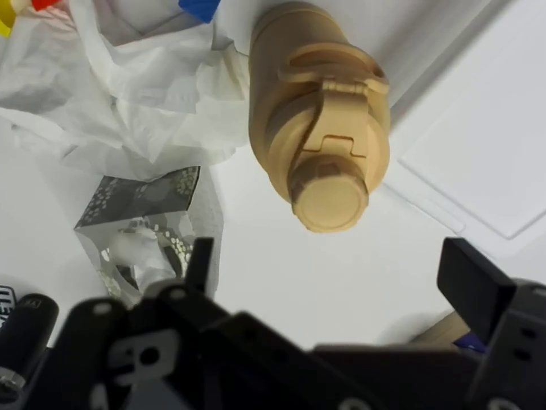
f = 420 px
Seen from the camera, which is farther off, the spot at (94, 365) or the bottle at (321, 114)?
The farther one is the bottle at (321, 114).
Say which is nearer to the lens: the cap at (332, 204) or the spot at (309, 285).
The cap at (332, 204), by the look of it.
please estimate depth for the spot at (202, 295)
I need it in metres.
Roughly 0.115 metres from the viewpoint.
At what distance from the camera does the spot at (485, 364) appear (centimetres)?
It's roughly 8.3 centimetres from the lens.
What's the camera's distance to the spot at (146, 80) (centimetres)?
Roughly 39.4 centimetres.
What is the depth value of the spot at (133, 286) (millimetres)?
The depth is 416 millimetres.
